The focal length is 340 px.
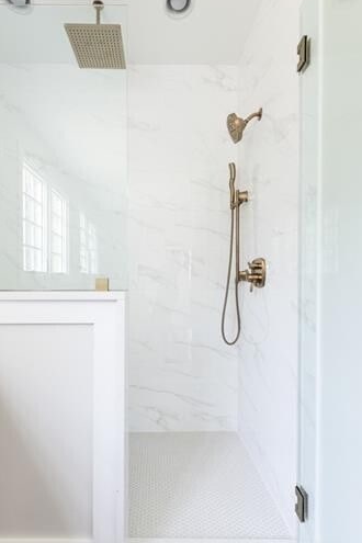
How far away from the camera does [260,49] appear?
5.74 ft

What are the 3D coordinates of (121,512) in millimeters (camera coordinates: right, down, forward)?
(-194, 778, 1087)

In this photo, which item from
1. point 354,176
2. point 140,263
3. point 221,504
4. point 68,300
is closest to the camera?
point 354,176

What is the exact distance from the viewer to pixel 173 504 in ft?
4.81

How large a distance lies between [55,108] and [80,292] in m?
0.84

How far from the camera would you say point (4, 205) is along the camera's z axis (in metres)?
1.30

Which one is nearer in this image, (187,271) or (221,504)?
(221,504)

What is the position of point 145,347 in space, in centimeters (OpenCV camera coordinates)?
(-24, 50, 220)

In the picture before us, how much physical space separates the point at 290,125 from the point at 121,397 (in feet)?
4.00

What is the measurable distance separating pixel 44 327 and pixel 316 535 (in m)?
1.13

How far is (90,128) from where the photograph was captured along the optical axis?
1398mm

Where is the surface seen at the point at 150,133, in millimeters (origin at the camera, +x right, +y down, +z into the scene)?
(-201, -906, 2183)

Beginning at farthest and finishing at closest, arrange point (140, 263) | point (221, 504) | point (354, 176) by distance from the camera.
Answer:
1. point (140, 263)
2. point (221, 504)
3. point (354, 176)

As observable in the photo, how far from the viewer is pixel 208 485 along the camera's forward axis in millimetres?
1618

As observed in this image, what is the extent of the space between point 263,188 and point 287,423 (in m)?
1.08

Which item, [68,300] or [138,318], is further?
[138,318]

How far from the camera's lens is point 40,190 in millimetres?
1322

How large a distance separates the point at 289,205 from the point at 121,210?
0.68m

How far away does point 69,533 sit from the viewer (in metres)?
1.12

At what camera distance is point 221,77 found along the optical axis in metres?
2.20

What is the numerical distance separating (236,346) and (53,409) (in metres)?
1.37

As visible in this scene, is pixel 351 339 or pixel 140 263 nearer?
pixel 351 339

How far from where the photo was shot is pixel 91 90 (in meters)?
1.40
